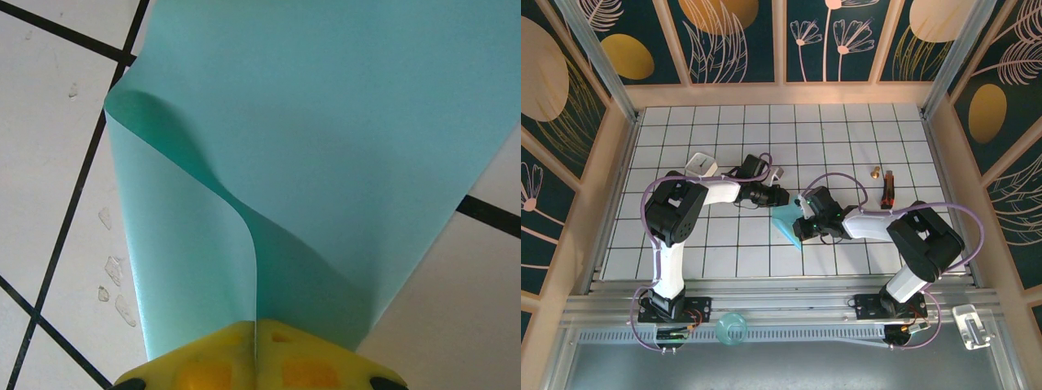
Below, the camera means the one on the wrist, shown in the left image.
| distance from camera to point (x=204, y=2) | 4.1 inches |
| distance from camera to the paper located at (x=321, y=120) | 3.5 inches |
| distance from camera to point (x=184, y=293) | 4.0 inches |
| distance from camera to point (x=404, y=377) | 3.2 inches |
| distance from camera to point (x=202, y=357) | 2.8 inches |
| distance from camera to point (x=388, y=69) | 3.3 inches |
